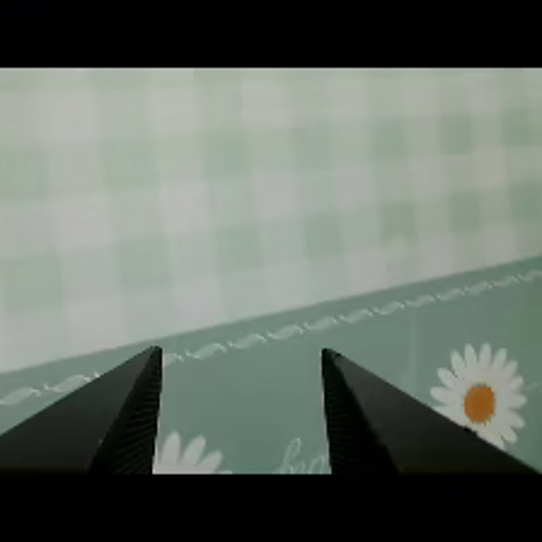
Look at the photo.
### Give me the depth of the point at (134, 306).
42.8 centimetres.

### How far back from the lens is the point at (359, 310)?
50.0 centimetres.

### The point at (497, 296) is less than 40 centimetres from camera, true? Answer yes or no.
No.

### distance camera the point at (269, 337)
46.9 centimetres.

### What's the distance from my viewpoint to the point at (511, 277)?
56.4 centimetres.

### Compute the depth of the point at (475, 114) in camera coordinates.
54.0 centimetres.

